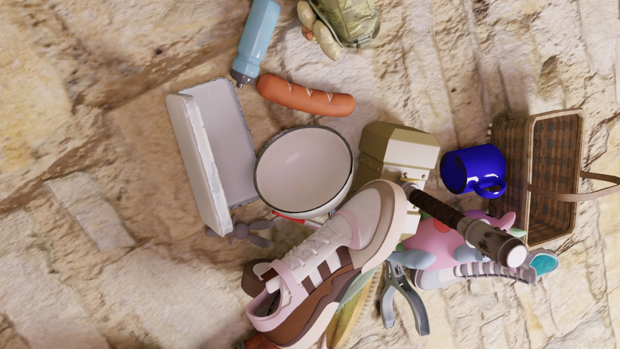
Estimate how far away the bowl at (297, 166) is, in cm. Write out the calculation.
Edges: (253, 172), (352, 172)
Real size across the view ≈ 15.2 cm
Apparent size = 352 - 253 = 99 px
Focal length ≈ 440 px
Distance from the camera = focal length · real size / apparent size = 440 · 15.2 / 99 = 67.6 cm
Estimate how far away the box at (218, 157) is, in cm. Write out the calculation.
Edges: (186, 88), (231, 231)
Real size across the view ≈ 21.5 cm
Apparent size = √((231 - 186)² + (231 - 88)²) = 150 px
Distance from the camera = focal length · real size / apparent size = 440 · 21.5 / 150 = 63.1 cm
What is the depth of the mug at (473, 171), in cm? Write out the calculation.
Edges: (439, 170), (506, 170)
Real size across the view ≈ 12.0 cm
Apparent size = 506 - 439 = 67 px
Distance from the camera = focal length · real size / apparent size = 440 · 12.0 / 67 = 78.8 cm
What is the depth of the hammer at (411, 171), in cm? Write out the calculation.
Edges: (366, 124), (514, 268)
Real size across the view ≈ 30.3 cm
Apparent size = √((514 - 366)² + (268 - 124)²) = 206 px
Distance from the camera = focal length · real size / apparent size = 440 · 30.3 / 206 = 64.7 cm
